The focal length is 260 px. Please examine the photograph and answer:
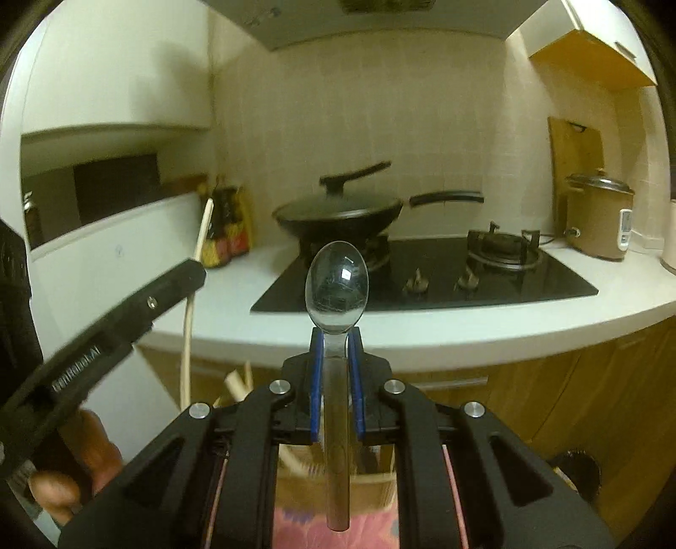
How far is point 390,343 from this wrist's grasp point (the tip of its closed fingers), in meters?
0.238

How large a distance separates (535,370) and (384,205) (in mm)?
446

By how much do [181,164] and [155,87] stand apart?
414 mm

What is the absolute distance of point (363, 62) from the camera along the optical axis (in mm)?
652

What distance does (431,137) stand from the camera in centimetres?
72.5

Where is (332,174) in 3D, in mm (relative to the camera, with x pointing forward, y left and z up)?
(835, 16, 339)

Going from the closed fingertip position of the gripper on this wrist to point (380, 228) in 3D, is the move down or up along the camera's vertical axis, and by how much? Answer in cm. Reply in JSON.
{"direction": "up", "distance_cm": 13.8}

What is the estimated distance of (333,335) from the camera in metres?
0.117

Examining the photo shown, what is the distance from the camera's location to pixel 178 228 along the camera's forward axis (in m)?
0.684

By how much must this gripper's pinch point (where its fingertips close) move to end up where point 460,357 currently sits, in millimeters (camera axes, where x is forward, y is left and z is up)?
(203, -178, -84)

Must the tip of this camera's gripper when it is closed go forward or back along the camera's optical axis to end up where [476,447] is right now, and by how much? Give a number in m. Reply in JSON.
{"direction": "back", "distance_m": 0.080}

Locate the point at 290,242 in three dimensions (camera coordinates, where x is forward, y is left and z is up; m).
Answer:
(0.951, 0.174, 0.119)

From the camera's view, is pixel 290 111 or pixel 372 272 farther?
pixel 290 111

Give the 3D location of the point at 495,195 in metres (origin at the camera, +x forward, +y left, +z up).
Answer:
(0.754, -0.555, 0.277)

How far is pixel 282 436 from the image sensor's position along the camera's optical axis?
6.4 centimetres

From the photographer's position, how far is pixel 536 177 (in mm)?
687

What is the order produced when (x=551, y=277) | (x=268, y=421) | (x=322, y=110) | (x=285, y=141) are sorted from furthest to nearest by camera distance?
(x=285, y=141), (x=322, y=110), (x=551, y=277), (x=268, y=421)

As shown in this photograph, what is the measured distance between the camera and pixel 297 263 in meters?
0.694

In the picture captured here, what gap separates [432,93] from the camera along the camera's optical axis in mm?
660

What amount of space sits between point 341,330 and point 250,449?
0.072 m

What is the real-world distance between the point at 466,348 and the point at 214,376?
470 millimetres

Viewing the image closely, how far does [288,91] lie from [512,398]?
3.534ft

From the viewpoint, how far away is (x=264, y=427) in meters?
0.061

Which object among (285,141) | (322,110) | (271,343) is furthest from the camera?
(285,141)

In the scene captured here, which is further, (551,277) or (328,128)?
(328,128)

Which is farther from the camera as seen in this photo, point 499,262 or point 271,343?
point 499,262

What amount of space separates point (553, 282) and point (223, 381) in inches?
28.40
